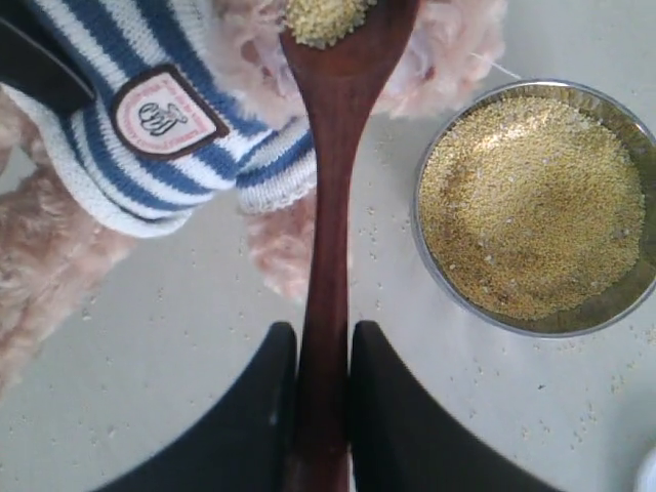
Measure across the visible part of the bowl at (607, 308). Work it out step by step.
True span ≈ 13.5 cm
Edge pixels: (534, 80), (534, 335)
Apparent span = 335 - 80 = 255 px
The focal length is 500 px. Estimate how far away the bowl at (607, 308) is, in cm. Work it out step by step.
Distance from the camera = focal length × true span / apparent span = 500 × 13.5 / 255 = 26.5 cm
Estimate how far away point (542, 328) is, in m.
0.269
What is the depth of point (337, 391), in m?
0.099
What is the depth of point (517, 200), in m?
0.293
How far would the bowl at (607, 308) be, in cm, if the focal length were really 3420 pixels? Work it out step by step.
Distance from the camera = focal length × true span / apparent span = 3420 × 13.5 / 255 = 181.1 cm
